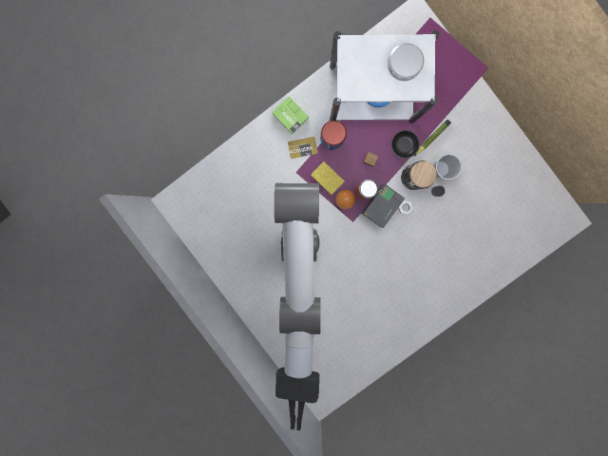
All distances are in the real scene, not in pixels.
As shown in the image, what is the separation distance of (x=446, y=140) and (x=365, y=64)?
42.5 centimetres

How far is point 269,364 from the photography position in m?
1.535

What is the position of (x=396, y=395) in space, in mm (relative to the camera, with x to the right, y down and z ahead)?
(432, 783, 2381)

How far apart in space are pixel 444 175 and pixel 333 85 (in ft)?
1.421

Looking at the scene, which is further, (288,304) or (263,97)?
(263,97)

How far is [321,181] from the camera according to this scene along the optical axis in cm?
155.0

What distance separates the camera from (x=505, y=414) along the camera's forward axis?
2377 mm

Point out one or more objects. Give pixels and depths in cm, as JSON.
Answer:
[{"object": "box", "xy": [383, 205], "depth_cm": 150.0}, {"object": "cup", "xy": [448, 166], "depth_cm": 155.7}, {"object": "card", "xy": [302, 147], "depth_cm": 156.9}]

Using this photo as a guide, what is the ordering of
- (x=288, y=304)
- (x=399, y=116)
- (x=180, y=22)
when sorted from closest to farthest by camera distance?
(x=288, y=304)
(x=399, y=116)
(x=180, y=22)

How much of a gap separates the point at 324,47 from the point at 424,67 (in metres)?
1.144

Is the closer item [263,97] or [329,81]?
[329,81]

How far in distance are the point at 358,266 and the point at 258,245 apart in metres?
0.318

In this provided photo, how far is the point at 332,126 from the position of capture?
1.457 meters

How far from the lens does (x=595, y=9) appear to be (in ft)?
3.809

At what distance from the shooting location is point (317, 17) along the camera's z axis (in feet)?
7.590

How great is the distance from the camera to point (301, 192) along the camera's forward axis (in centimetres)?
110.8

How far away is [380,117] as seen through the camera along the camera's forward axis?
1549 mm

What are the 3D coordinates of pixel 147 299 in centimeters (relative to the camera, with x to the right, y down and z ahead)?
(-73.9, 33.9, 237.9)
